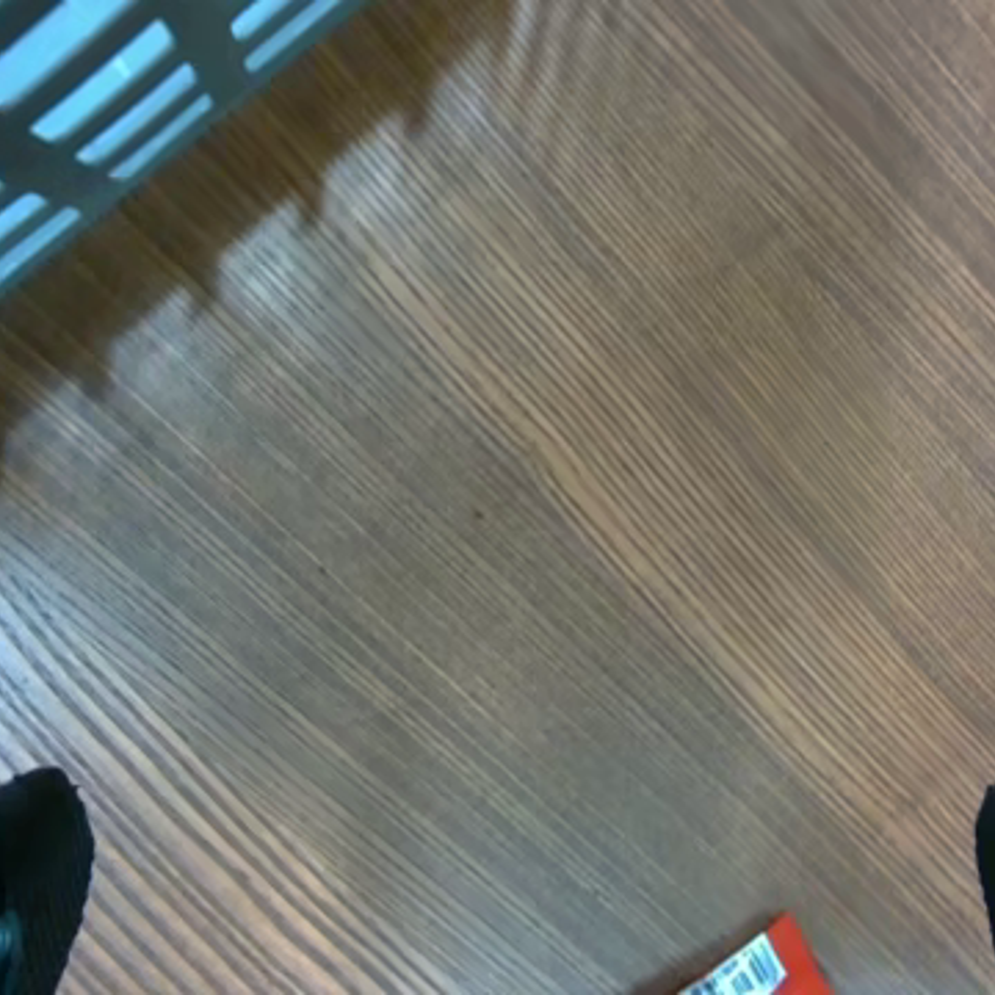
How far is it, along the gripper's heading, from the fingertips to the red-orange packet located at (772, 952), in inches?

Approximately 4.5 in.

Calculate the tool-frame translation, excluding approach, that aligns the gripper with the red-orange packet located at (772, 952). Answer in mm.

71 mm right / 173 mm down.

